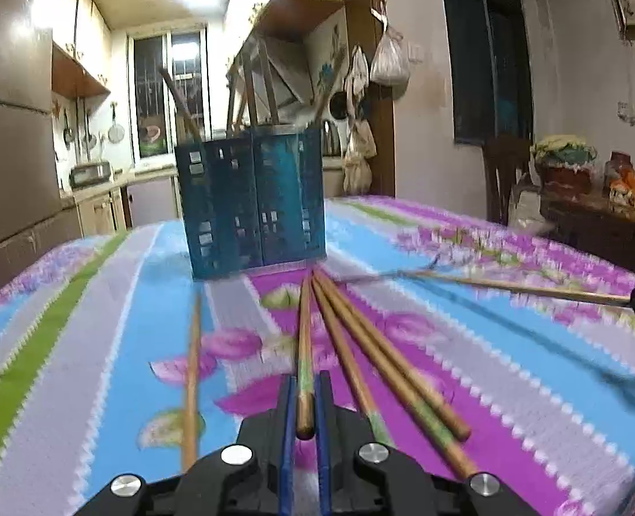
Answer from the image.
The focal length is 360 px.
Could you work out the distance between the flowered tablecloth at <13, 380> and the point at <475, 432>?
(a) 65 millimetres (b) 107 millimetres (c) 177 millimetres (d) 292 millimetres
d
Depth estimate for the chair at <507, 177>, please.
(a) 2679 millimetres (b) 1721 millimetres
b
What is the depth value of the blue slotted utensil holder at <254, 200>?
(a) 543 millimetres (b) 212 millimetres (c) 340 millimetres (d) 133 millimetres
c
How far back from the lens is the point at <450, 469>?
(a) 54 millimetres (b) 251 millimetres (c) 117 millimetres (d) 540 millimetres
c
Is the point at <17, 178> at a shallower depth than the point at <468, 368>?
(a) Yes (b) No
b
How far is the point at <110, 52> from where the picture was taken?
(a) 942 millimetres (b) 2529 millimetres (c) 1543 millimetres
b
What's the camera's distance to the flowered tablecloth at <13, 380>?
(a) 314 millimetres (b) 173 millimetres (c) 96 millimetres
b
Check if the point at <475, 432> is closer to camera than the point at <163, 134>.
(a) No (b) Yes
b
